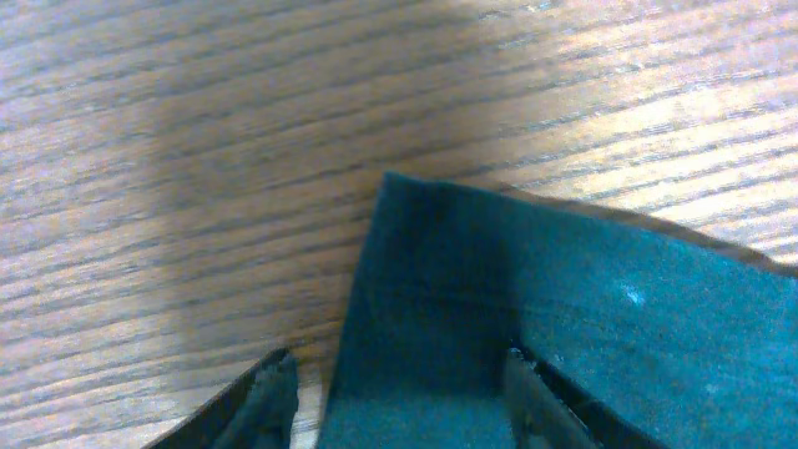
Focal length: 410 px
<question>what sideways move puts the gripper in line with the fabric at (661, 323)?</question>
<answer>62 millimetres to the right.</answer>
<question>depth from camera for the fabric at (661, 323)</question>
<answer>95 millimetres.</answer>
<question>For alignment with the fabric at (661, 323), how much vertical motion in the tool frame does the gripper need?</question>
<answer>10 millimetres up.</answer>
